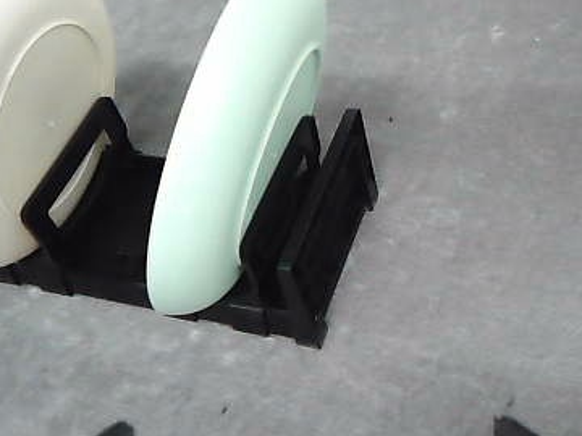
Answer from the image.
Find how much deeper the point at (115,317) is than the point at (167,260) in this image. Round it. 14 centimetres
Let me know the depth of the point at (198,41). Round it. 64 centimetres
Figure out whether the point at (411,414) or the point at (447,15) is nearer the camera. the point at (411,414)
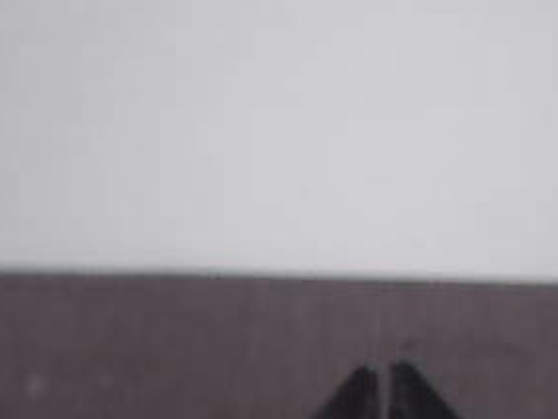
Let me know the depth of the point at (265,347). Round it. 67 centimetres
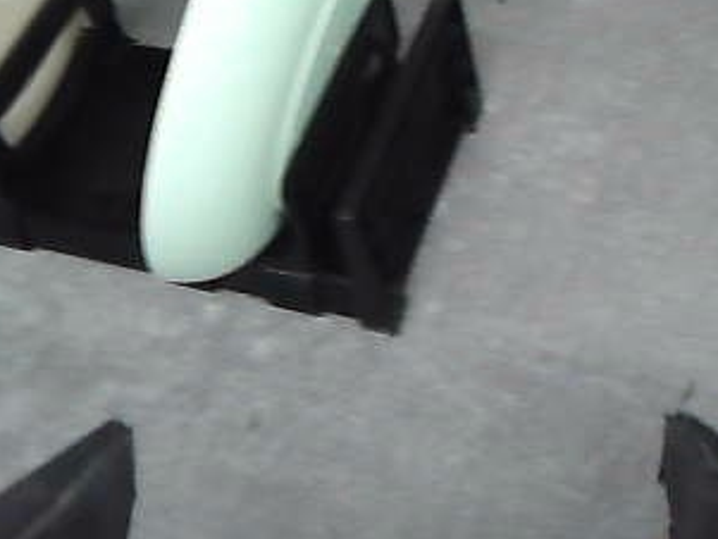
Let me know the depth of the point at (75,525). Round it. 11 centimetres
